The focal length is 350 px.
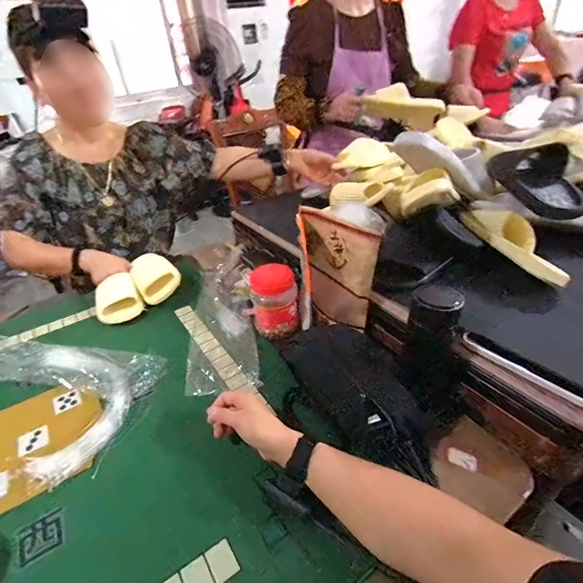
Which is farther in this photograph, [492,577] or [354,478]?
[354,478]

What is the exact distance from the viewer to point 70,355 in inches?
26.15

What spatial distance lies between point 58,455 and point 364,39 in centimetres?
131.7

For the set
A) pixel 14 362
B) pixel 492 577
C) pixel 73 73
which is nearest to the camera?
pixel 492 577

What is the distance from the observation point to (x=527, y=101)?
1.825 m

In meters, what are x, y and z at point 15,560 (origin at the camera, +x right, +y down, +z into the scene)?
(-0.336, 0.327, 0.400)

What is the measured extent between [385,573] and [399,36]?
143.5 cm

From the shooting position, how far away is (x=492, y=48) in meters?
1.473

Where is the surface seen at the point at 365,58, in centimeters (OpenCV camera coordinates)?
(22.8, -73.1, 112.1)

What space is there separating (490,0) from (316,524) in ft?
5.676

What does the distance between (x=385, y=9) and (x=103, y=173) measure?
960 millimetres

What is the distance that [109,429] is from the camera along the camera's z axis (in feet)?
1.786

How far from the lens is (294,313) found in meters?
0.689

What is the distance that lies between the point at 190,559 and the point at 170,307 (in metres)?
0.539

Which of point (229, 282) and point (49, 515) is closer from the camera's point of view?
point (49, 515)

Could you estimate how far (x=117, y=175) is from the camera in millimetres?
944

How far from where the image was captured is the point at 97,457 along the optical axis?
51.2cm

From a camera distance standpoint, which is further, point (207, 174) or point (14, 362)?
point (207, 174)

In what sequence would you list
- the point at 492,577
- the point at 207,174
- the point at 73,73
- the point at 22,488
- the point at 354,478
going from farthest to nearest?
1. the point at 207,174
2. the point at 73,73
3. the point at 22,488
4. the point at 354,478
5. the point at 492,577

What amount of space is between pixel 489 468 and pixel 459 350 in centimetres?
16.1

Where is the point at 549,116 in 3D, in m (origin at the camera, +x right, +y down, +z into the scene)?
(1.121, -0.760, 1.593)

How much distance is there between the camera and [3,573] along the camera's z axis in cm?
38.9

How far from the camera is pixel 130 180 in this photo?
3.137ft
